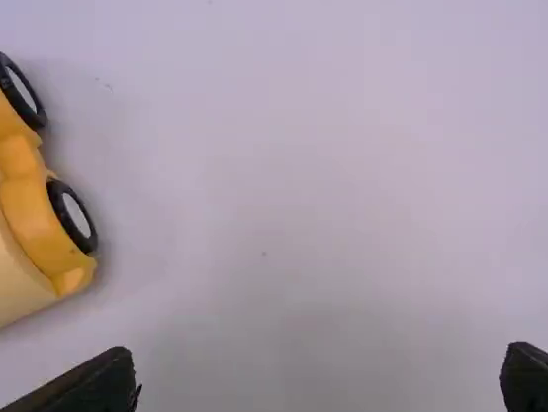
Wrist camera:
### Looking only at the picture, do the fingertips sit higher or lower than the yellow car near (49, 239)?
In the picture, the fingertips appear lower than the yellow car near (49, 239).

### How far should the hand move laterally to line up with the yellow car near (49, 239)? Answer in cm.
Close to 8.1 cm to the left.

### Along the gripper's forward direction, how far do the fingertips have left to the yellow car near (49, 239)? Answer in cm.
3.1 cm or so.

